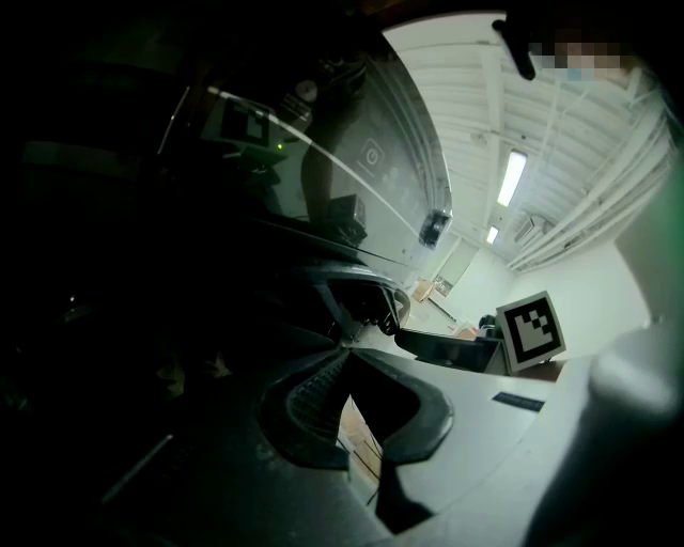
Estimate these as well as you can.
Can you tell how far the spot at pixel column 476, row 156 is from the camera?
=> about 169.2 cm
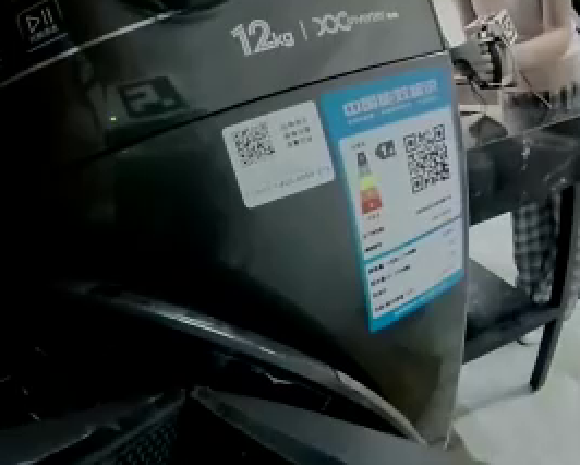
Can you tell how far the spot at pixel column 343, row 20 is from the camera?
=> about 12.4 cm
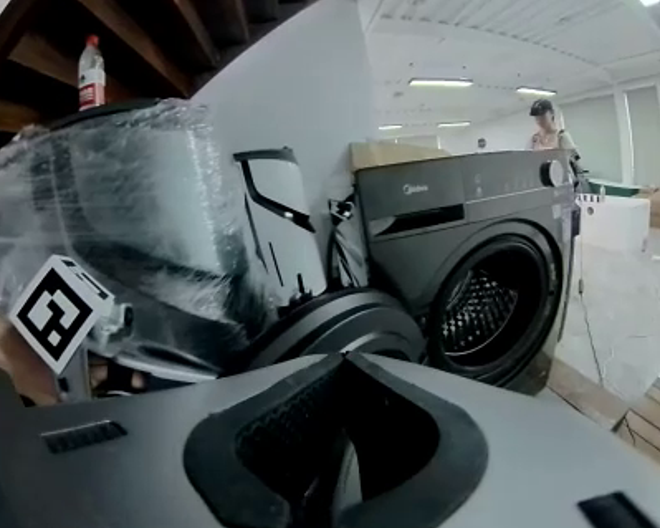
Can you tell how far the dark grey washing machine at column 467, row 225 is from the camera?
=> about 44.2 cm
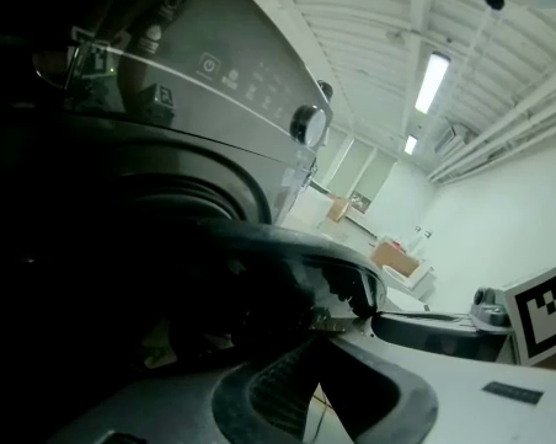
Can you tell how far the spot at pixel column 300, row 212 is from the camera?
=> about 353.6 cm
